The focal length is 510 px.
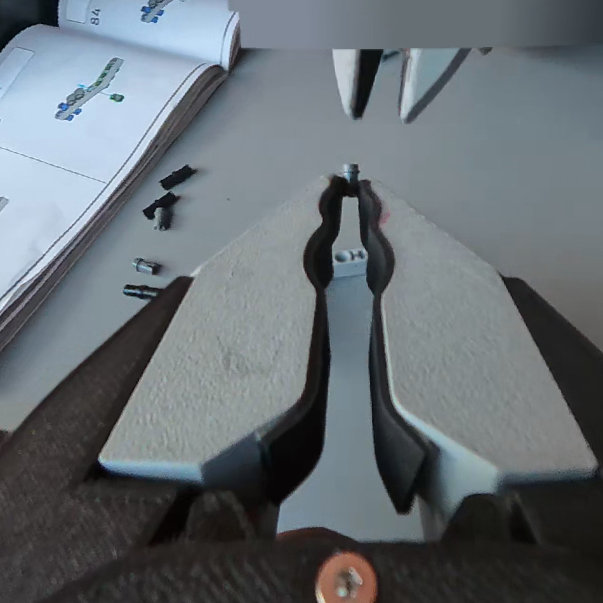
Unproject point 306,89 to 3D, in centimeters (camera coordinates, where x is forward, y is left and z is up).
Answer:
(26.0, -0.3, 11.5)

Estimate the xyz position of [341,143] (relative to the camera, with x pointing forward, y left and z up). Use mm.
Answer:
(239, -20, 79)

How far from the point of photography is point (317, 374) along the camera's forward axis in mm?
80

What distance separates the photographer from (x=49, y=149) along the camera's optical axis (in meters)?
0.261

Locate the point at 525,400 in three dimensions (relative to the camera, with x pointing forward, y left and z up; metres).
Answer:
(0.072, -0.032, -0.013)

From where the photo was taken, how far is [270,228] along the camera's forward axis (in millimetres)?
109

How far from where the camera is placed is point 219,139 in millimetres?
255

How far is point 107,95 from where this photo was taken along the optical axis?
0.264m

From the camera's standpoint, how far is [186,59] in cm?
27.1

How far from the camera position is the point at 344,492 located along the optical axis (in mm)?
172

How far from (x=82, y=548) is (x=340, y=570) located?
0.029 m

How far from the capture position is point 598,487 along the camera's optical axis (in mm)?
63

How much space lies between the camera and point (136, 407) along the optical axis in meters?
0.077
